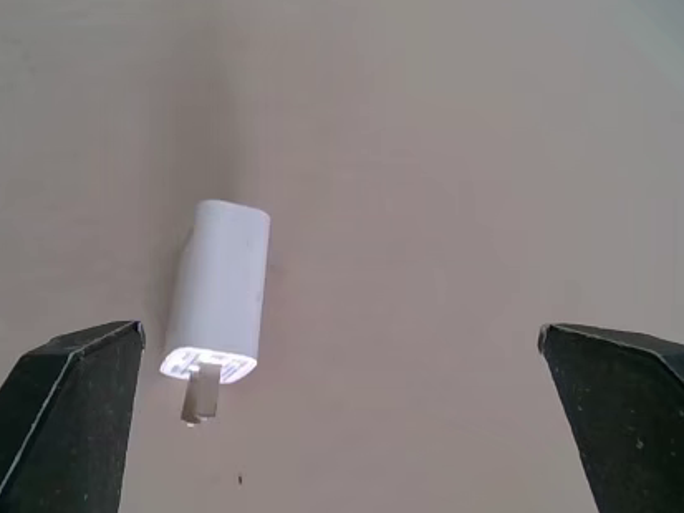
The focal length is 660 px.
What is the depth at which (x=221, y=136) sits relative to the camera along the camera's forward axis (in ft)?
0.792

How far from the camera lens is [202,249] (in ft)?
0.611

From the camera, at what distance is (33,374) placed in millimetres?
69

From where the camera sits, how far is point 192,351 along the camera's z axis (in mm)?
175

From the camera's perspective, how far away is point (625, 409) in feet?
0.272

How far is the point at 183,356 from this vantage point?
0.177 meters

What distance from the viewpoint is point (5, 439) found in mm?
61

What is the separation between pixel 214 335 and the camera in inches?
6.94

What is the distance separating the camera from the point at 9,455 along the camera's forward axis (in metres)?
0.059
